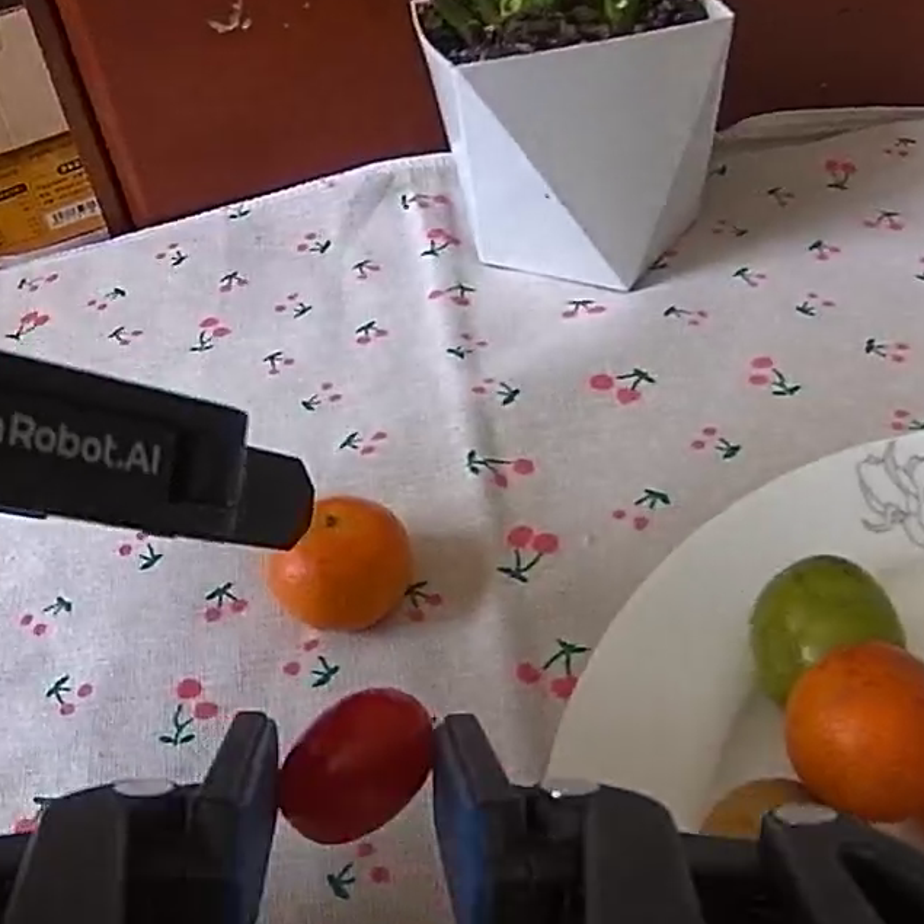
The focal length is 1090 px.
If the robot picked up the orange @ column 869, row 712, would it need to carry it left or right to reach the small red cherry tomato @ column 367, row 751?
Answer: left
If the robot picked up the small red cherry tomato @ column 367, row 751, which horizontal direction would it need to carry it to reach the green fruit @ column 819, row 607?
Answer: right
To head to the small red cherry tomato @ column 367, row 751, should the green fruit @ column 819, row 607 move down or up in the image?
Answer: down
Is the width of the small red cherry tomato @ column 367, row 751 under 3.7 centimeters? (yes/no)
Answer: yes
